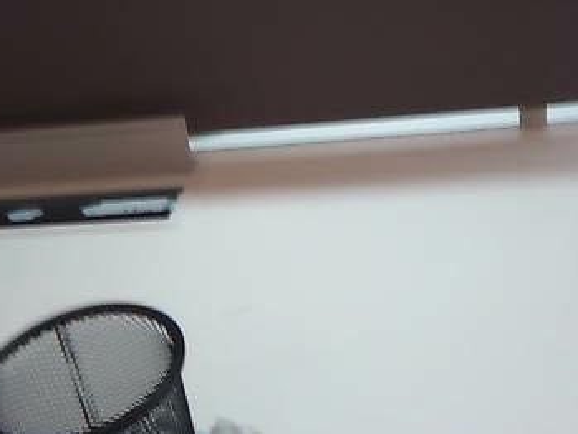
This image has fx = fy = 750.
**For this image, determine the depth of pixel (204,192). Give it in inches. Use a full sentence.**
Along the camera's viewing axis, pixel (204,192) is 27.1 in out.

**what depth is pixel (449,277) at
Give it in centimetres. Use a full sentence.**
In camera coordinates, pixel (449,277) has a depth of 51.6 cm.

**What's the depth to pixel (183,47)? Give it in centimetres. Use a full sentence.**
Seen from the camera, pixel (183,47) lies at a depth of 68.3 cm.

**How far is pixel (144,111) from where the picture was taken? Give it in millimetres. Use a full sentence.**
In camera coordinates, pixel (144,111) has a depth of 726 mm.

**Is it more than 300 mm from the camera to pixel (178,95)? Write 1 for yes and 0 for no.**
1

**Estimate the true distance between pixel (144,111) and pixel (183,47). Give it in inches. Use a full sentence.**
Pixel (144,111) and pixel (183,47) sit about 3.2 in from each other.

